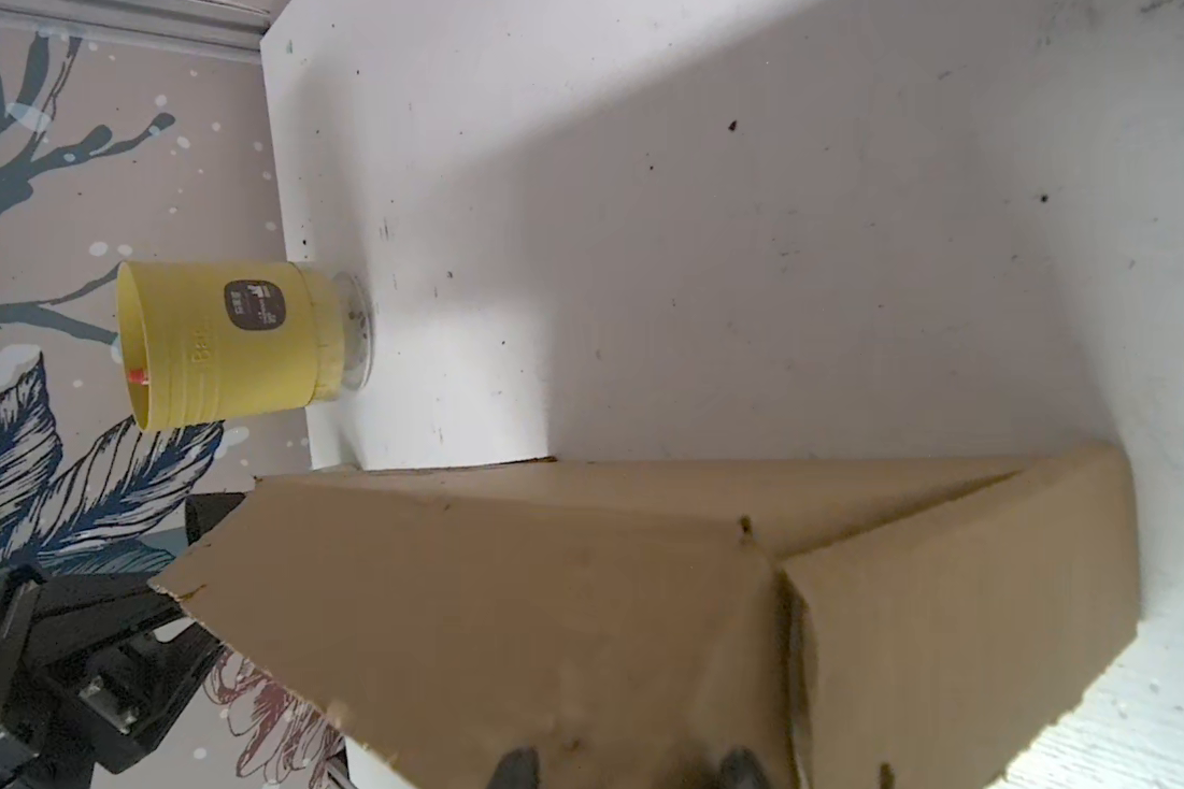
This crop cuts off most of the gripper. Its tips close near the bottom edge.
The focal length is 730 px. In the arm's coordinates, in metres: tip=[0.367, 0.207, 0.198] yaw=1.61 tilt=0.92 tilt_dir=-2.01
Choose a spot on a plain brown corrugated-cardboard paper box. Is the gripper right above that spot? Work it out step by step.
Plain brown corrugated-cardboard paper box: pixel (865, 618)
Spot straight below the gripper: (621, 787)
Offset right in the image ~ 0.010 m
Offset up in the image ~ 0.013 m
Image right, in the arm's axes = (cos(yaw), sin(yaw)) = (cos(1.61), sin(1.61)) = (-0.039, 0.999)
Image up, in the arm's axes = (-sin(yaw), cos(yaw)) = (-0.999, -0.039)
Move = offset right * image right + offset up * image up = 0.010 * (-0.039, 0.999) + 0.013 * (-0.999, -0.039) = (-0.013, 0.009) m
New position = tip + move = (0.367, 0.207) + (-0.013, 0.009) = (0.354, 0.216) m
Distance to move = sqrt((-0.013)**2 + 0.009**2) = 0.016 m
Lined up (within 0.02 m)? 0.016 < 0.02, so yes
